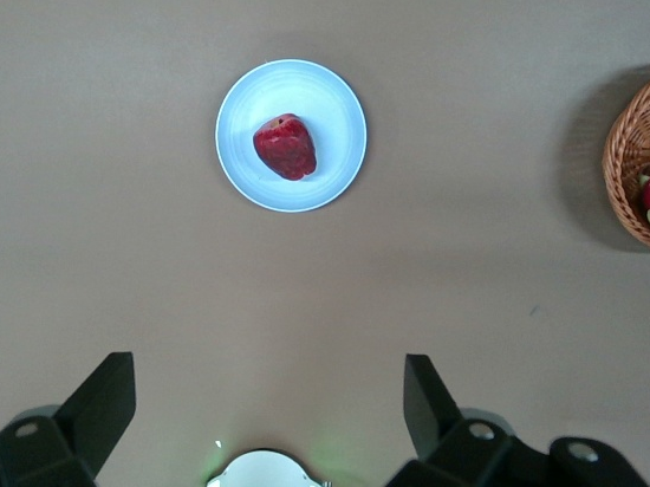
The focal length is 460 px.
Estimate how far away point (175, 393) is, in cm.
70.6
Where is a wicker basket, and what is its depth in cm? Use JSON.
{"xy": [639, 141], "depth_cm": 56.7}
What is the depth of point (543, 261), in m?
0.637
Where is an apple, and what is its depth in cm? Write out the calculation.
Position in the image: (283, 141)
Edges: (271, 119), (300, 179)
Size in the image = √((300 − 271)² + (179 − 119)²) = 67 px
Actual size ≈ 8.4 cm
Distance = focal length × actual size ÷ size in the image = 460 × 8.4 ÷ 67 = 57.7 cm
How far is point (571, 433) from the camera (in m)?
0.681
